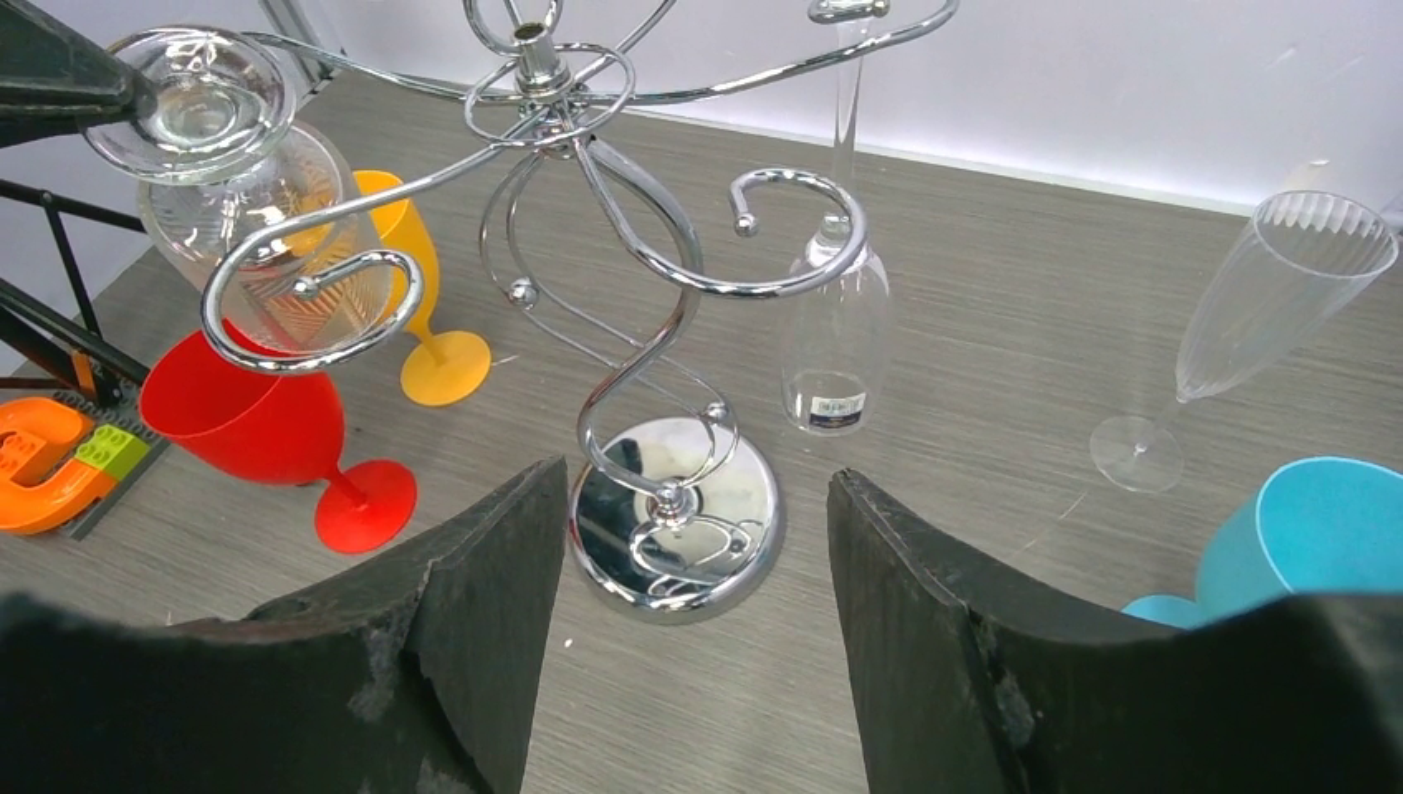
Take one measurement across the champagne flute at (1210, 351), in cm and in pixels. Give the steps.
Actual size ≈ 21.6 cm
Edge pixels: (1097, 467), (1356, 204)
Apparent size = √((1356 - 1097)² + (467 - 204)²) = 369 px
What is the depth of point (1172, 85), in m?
0.571
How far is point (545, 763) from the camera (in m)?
0.414
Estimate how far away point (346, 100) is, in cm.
82.2
